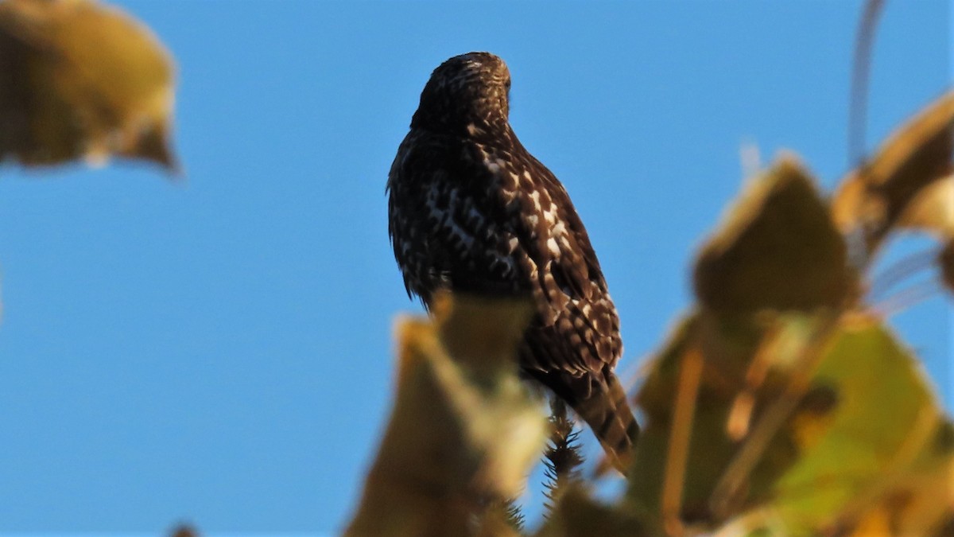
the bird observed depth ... 193.1 cm
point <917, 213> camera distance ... 26.8 cm
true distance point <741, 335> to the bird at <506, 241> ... 165.4 cm
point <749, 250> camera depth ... 26.3 cm
